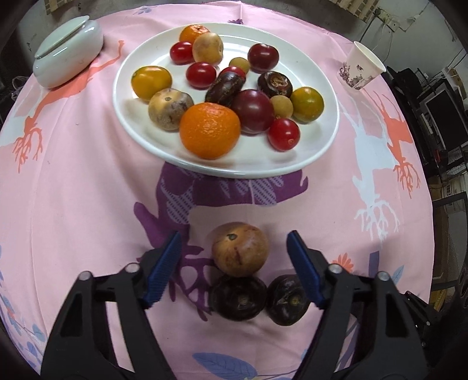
between the brown round fruit @ (240, 253) and the pink patterned tablecloth @ (88, 175) which is further from camera
Tell me briefly.

The pink patterned tablecloth is farther.

Can the hand, opened 20 mm, get around the brown round fruit @ (240, 253)?

no

Which lies at a shorter distance from the camera: the paper cup @ (361, 70) or the white plate @ (296, 159)? Tell me briefly.

The white plate, by the look of it.

Checking: how far is the white plate @ (296, 159) from the pink patterned tablecloth @ (88, 175)? Tell me briefly.

roughly 194 mm

